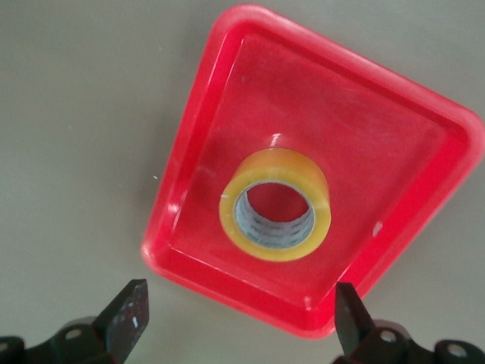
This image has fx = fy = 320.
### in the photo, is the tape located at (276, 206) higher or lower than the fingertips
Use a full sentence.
The tape located at (276, 206) is higher in the photo.

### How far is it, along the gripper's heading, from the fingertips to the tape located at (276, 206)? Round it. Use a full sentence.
The forward offset of the tape located at (276, 206) from the gripper's fingertips along the tool axis is 21 cm.

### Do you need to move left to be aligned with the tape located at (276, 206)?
no

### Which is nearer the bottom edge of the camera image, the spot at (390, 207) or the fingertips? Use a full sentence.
The fingertips are nearer the bottom of the camera image than the spot at (390, 207).

